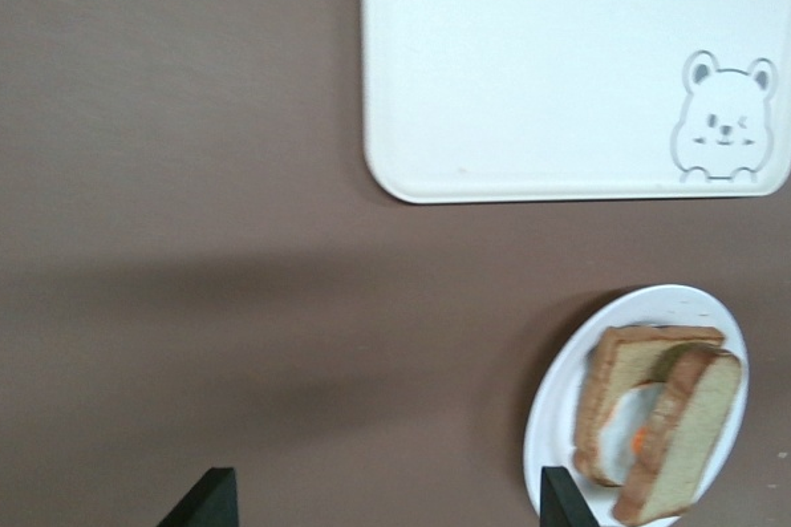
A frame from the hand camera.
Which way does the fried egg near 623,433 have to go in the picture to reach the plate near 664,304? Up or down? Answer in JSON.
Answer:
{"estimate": "up"}
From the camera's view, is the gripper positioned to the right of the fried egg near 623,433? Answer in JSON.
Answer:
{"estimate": false}
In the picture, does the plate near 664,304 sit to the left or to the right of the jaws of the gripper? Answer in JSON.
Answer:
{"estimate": "right"}
